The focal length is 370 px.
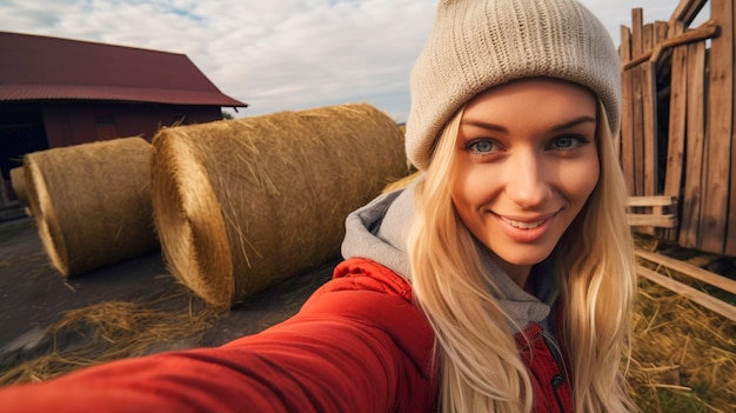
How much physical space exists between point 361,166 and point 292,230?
121cm

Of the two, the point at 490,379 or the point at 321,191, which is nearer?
the point at 490,379

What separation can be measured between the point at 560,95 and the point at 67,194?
6.25 m

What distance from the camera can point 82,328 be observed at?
3750 millimetres

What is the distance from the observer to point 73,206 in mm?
5129

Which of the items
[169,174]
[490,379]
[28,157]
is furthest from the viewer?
[28,157]

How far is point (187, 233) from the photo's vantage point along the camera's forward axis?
4.10m

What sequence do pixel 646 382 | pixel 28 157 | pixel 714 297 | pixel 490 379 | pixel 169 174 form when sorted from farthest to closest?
pixel 28 157, pixel 169 174, pixel 714 297, pixel 646 382, pixel 490 379

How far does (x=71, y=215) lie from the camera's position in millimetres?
5098

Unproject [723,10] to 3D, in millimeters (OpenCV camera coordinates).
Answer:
(2944, -1625, 3066)

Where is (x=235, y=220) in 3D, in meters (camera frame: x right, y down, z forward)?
(-1.19, 0.13, 3.34)

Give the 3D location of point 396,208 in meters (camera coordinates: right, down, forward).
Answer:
(0.10, 0.01, 1.31)

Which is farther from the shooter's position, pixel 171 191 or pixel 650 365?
pixel 171 191

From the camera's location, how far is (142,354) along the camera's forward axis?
319cm

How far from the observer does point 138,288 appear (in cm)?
469

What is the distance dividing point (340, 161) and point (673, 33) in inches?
140

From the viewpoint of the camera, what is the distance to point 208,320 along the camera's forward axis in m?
3.61

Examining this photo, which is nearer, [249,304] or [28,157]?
[249,304]

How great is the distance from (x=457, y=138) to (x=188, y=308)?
386 cm

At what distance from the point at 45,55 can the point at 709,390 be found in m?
21.4

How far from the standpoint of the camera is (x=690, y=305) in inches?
120

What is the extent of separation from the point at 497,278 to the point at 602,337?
0.50 m

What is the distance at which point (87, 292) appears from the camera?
15.5 ft
